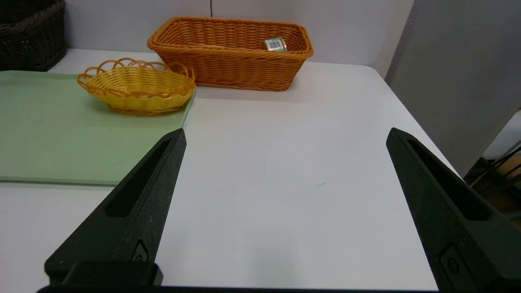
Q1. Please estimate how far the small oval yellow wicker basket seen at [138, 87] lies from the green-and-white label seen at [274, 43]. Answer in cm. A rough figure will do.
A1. Around 27 cm, point to point.

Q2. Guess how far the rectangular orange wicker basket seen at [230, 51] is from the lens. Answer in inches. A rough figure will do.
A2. That's 17 in.

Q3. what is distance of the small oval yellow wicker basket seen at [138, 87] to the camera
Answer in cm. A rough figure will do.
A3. The depth is 46 cm.

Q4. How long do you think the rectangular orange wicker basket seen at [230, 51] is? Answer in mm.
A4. 267 mm end to end.

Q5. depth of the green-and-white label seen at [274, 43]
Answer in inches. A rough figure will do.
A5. Depth: 21 in.

